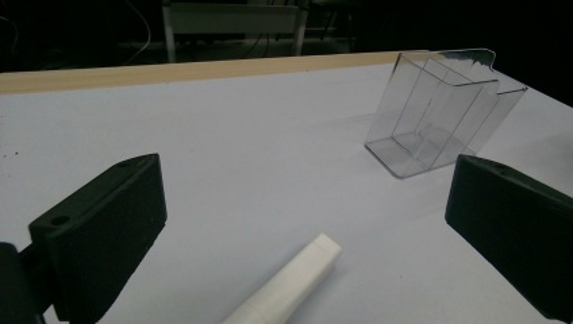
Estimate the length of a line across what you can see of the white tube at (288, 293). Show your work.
Actual span ≈ 2.1 cm
Edge pixels: (274, 277), (299, 305)
Apparent span = √((299 - 274)² + (305 - 277)²) = 38 px
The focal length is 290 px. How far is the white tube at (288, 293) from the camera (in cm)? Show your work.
Distance from the camera = focal length · actual span / apparent span = 290 · 2.1 / 38 = 16.0 cm
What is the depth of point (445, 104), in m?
0.24
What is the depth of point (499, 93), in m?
0.26
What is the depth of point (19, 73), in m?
0.36
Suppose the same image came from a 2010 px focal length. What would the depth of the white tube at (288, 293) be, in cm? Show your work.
Distance from the camera = focal length · actual span / apparent span = 2010 · 2.1 / 38 = 111.1 cm
